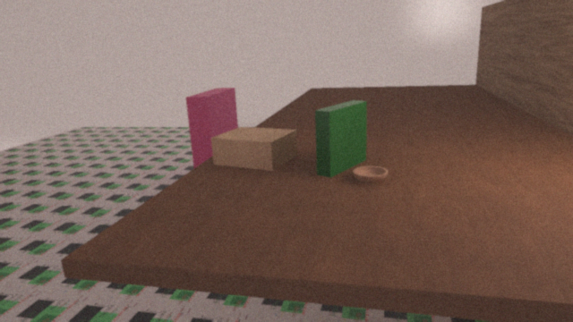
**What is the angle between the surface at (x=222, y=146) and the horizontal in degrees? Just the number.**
90

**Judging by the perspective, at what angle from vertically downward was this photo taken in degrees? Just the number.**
74

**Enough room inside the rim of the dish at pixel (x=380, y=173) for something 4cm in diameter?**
Yes.

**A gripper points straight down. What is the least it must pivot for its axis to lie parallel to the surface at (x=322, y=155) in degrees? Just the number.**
0

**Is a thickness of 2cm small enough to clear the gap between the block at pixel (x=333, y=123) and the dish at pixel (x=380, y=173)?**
Yes.

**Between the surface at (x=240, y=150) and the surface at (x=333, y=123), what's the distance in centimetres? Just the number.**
22

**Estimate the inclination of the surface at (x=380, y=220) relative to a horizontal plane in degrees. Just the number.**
0

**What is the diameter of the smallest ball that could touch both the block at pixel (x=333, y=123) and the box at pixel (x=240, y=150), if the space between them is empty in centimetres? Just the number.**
10

